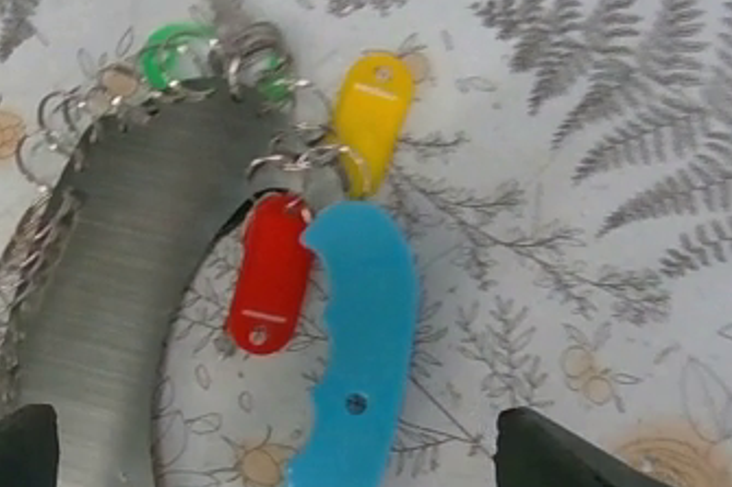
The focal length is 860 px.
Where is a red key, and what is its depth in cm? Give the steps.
Position in the image: (274, 280)
Edges: (256, 353), (290, 195)
Size in pixels = sqrt((290 - 256)^2 + (353 - 195)^2) = 162 px
Actual size: about 4.8 cm
Depth = focal length * actual size / size in pixels = 860 * 4.8 / 162 = 25.5 cm
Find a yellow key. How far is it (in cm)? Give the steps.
Position in the image: (374, 97)
Edges: (347, 173), (391, 55)
Size in pixels = sqrt((391 - 347)^2 + (173 - 55)^2) = 126 px
Actual size: about 4.0 cm
Depth = focal length * actual size / size in pixels = 860 * 4.0 / 126 = 27.3 cm
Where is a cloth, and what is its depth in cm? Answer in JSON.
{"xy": [671, 9], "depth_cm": 26.5}
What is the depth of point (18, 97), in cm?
27.8
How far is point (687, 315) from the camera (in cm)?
25.6
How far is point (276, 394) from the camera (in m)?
0.263
